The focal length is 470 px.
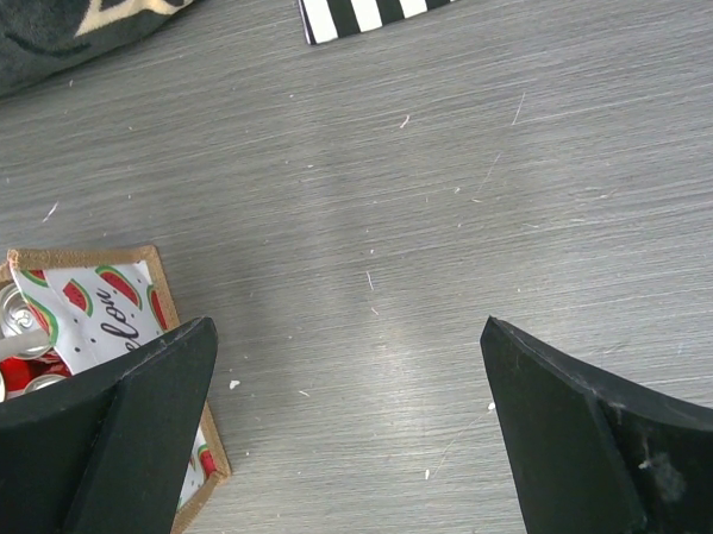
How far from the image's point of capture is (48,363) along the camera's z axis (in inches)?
13.02

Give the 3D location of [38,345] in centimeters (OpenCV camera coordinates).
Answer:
(-21.6, 5.3, 31.3)

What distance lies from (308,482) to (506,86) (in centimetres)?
37.4

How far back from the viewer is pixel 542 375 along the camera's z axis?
0.336 ft

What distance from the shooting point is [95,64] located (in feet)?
1.419

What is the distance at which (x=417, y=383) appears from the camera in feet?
1.284

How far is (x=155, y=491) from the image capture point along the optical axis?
0.105 metres

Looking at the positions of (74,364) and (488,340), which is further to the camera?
(74,364)

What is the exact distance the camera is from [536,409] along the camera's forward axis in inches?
4.20

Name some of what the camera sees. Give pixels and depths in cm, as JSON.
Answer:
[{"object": "black-and-white striped cloth", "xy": [373, 8], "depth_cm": 38.7}, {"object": "grey table", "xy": [456, 199], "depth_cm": 38.7}]

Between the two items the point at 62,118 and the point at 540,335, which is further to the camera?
the point at 62,118

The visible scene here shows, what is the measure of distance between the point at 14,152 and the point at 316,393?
0.369 m

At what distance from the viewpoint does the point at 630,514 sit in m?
0.070

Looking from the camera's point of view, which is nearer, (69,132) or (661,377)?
(661,377)

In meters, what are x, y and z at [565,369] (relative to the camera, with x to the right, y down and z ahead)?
(0.045, 0.022, 0.099)

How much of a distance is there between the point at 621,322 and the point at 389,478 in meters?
0.229

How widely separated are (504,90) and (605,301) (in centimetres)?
18.8

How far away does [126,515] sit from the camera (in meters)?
0.092
